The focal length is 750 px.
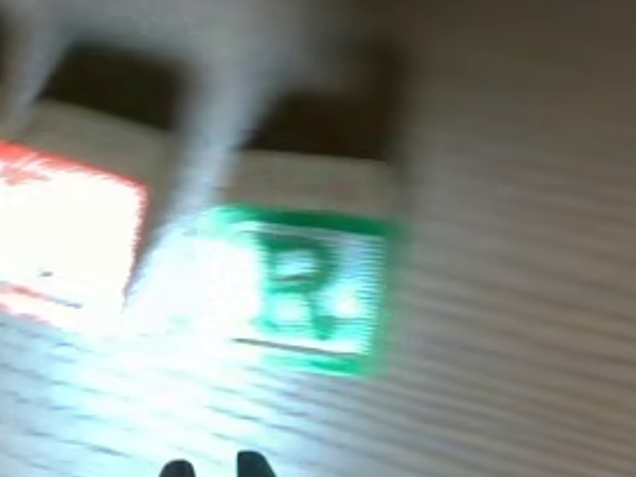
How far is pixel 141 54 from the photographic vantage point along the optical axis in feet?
0.459

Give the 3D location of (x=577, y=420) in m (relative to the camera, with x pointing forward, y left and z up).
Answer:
(0.170, -0.054, -0.039)

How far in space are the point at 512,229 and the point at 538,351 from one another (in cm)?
2.8

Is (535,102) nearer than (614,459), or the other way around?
(535,102)

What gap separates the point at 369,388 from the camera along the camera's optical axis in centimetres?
16.7

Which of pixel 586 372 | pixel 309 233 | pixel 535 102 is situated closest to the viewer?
pixel 309 233

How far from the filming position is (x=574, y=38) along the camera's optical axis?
141 millimetres

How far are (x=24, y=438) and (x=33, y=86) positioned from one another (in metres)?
0.087

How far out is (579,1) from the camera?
0.138 m

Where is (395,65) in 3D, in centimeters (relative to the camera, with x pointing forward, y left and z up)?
(14.2, -1.4, 3.2)

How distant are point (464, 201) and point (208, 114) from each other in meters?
0.052

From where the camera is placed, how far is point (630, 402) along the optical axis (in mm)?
169

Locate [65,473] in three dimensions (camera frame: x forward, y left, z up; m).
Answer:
(0.177, 0.062, -0.058)

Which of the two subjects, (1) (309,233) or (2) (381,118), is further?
(2) (381,118)

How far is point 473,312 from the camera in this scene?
0.161 meters

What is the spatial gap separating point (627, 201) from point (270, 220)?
73 millimetres

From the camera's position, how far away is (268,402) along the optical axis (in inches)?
6.65

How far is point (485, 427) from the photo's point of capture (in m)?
0.171

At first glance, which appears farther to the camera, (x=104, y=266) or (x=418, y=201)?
(x=418, y=201)

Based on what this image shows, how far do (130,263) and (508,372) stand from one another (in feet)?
0.281

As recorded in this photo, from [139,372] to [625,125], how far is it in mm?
110

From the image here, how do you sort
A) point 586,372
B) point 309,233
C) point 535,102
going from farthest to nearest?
point 586,372, point 535,102, point 309,233

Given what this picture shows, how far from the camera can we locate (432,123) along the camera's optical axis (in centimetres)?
14.6
